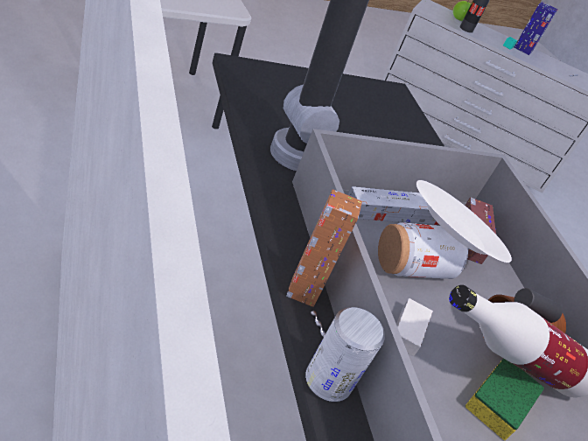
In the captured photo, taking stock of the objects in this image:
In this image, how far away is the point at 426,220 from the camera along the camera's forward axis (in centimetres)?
117.3

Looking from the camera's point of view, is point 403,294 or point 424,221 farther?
point 424,221

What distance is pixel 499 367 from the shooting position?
916 mm

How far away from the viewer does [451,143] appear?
2850 mm

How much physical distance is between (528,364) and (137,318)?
712 millimetres

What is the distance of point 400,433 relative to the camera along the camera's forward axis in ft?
2.456

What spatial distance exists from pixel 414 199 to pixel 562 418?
1.431 ft

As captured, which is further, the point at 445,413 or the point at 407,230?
the point at 407,230

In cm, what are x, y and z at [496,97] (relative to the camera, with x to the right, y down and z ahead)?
(85.0, -51.6, 266.7)

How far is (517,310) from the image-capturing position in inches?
32.89

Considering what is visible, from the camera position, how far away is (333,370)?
0.785 metres

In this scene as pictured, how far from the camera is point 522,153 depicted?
2.747m

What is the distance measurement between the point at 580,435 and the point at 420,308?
284 mm

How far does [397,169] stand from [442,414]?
0.475 m

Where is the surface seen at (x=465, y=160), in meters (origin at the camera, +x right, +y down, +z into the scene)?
(0.322, -0.113, 1.197)

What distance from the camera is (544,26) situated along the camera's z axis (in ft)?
8.369
